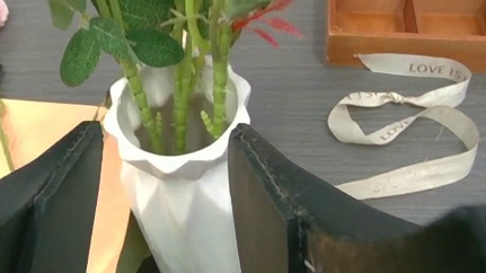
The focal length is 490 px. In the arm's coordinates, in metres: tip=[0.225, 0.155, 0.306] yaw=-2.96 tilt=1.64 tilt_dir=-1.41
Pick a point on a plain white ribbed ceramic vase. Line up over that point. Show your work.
Plain white ribbed ceramic vase: pixel (175, 184)
Going straight down, the gripper lands: below the image
Gap right in the image ≈ -0.009 m
Gap up in the image ≈ 0.029 m
Image right, in the arm's axes = (cos(yaw), sin(yaw)) = (cos(-2.96), sin(-2.96)) = (-0.984, -0.181)
Image up, in the arm's axes = (-sin(yaw), cos(yaw)) = (0.181, -0.984)
Move = gap right · image right + gap up · image up = -0.009 · (-0.984, -0.181) + 0.029 · (0.181, -0.984) = (0.014, -0.027) m
Goal = tip + move = (0.225, 0.155) + (0.014, -0.027) = (0.239, 0.128) m
Distance to move = √(0.014² + (-0.027)²) = 0.030 m
Lined up before the move (within 0.02 m)? 0.030 ≥ 0.02, so no
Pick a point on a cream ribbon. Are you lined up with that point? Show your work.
Cream ribbon: pixel (438, 173)
Going straight down, the gripper lands: below the image
Gap right in the image ≈ 0.192 m
Gap up in the image ≈ 0.142 m
Image right, in the arm's axes = (cos(yaw), sin(yaw)) = (cos(-2.96), sin(-2.96)) = (-0.984, -0.181)
Image up, in the arm's axes = (-sin(yaw), cos(yaw)) = (0.181, -0.984)
Move = gap right · image right + gap up · image up = 0.192 · (-0.984, -0.181) + 0.142 · (0.181, -0.984) = (-0.163, -0.174) m
Goal = tip + move = (0.225, 0.155) + (-0.163, -0.174) = (0.062, -0.019) m
Distance to move = √((-0.163)² + (-0.174)²) = 0.238 m
Lined up (within 0.02 m)? 0.238 ≥ 0.02, so no
